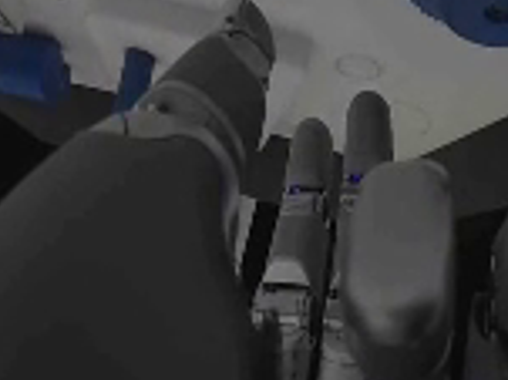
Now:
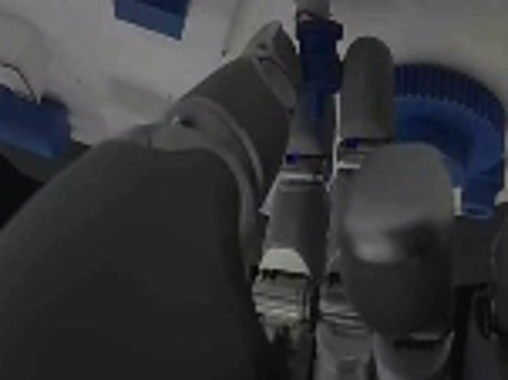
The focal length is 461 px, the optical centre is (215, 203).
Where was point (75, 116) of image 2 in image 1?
[67, 49]
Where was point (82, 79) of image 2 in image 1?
out of view
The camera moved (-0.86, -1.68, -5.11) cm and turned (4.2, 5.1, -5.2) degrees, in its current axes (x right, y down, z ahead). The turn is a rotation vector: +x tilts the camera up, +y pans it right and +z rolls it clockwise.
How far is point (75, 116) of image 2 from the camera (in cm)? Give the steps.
Same point in image 1: (67, 49)
Lens distortion: too large to triangulate
Estimated depth ≈ 33.2 cm
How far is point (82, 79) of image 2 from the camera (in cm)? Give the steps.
Same point in image 1: out of view, so can't triangulate
Estimated depth ≈ 26.2 cm
